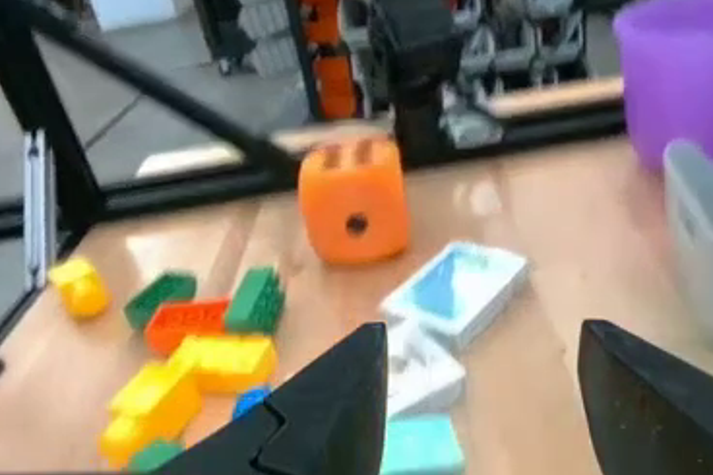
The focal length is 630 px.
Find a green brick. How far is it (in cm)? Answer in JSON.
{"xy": [171, 289], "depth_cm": 47.8}
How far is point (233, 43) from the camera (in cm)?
352.5
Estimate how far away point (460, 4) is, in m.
2.194
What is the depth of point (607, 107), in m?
0.670
